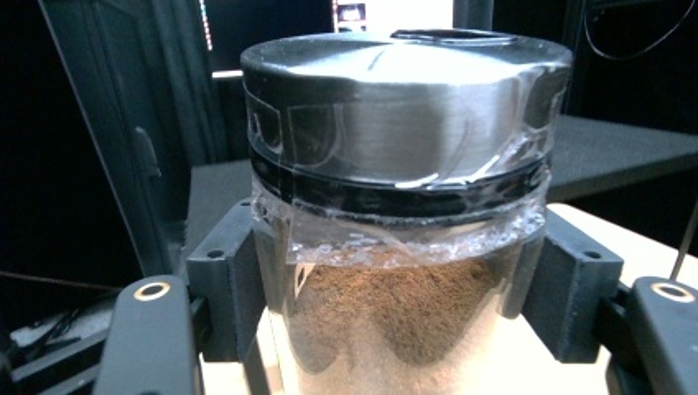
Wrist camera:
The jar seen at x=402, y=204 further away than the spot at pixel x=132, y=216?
Nope.
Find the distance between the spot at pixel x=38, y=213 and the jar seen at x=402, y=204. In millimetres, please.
~1416 mm
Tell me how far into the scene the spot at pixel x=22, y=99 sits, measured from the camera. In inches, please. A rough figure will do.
It's about 39 in away.
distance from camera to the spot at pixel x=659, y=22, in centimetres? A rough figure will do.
Roughly 114 cm from the viewpoint.
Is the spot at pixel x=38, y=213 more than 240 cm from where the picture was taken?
Nope.
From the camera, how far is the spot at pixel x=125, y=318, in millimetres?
Estimated at 61 mm.
